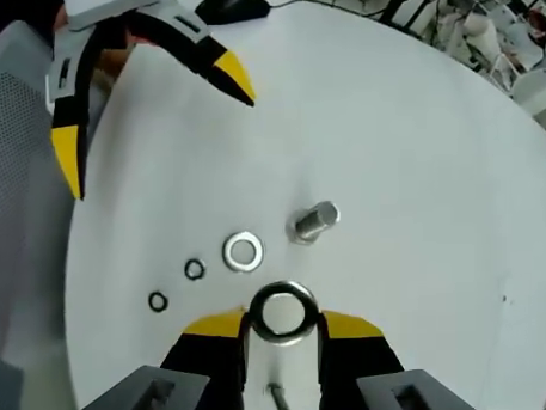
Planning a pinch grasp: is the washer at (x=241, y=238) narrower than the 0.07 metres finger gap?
yes

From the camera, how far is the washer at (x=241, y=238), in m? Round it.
0.22 metres

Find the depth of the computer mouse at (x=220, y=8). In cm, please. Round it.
27 centimetres

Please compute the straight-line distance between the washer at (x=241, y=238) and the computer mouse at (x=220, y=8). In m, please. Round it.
0.30 metres

